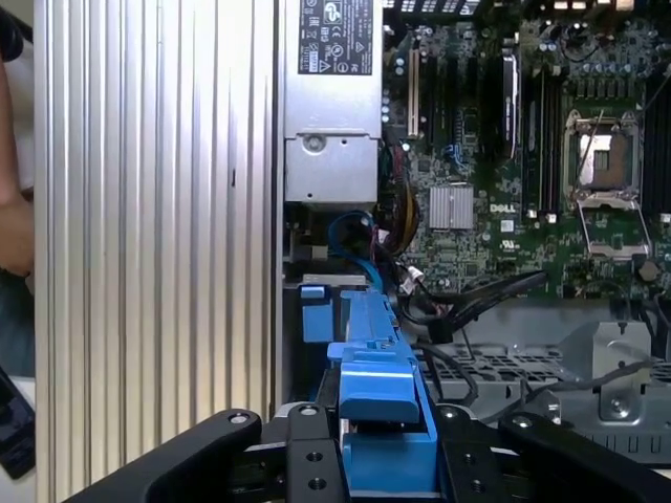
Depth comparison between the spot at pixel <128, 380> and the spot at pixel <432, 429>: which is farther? The spot at pixel <128, 380>
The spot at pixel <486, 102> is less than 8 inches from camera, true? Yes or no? No
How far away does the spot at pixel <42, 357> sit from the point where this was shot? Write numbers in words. Eighteen inches
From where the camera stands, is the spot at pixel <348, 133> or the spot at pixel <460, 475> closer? The spot at pixel <460, 475>
